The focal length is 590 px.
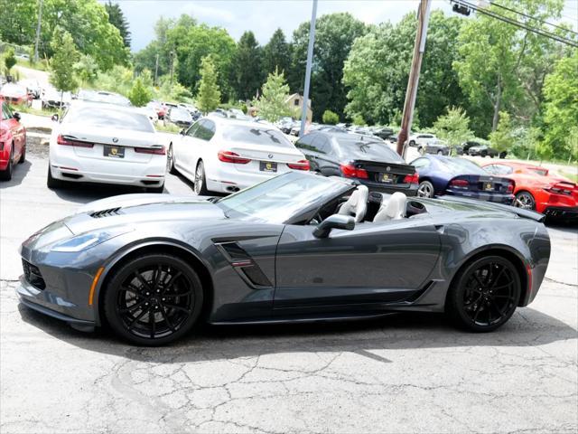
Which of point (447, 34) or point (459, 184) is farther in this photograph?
point (447, 34)

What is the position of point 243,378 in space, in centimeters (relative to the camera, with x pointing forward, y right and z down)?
(376, -29, 103)

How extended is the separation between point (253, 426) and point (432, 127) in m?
74.4

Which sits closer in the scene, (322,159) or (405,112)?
(322,159)

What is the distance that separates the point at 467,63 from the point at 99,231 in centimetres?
7090

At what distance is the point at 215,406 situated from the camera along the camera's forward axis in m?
3.37

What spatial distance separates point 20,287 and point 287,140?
294 inches

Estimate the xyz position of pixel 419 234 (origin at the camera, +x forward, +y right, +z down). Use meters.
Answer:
(4.77, 1.06, 0.14)

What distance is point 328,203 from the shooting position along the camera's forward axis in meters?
4.68

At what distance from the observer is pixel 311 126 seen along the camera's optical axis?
58969 mm

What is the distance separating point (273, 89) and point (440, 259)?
32028mm

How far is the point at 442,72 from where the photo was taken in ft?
244

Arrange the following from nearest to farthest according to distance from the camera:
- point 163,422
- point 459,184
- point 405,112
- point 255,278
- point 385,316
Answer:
point 163,422, point 255,278, point 385,316, point 459,184, point 405,112

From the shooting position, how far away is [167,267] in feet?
13.1

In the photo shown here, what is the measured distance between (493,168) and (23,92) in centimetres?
2471

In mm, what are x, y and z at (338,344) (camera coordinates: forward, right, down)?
(4543, 381, 981)

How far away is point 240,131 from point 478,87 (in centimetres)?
6445

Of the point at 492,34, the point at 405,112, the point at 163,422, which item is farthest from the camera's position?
the point at 492,34

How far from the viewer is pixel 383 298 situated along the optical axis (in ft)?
15.4

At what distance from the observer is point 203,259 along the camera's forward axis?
4.05m

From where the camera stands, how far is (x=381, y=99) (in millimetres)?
76250

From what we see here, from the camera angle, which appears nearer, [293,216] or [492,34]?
[293,216]

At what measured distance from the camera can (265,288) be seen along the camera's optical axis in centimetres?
426
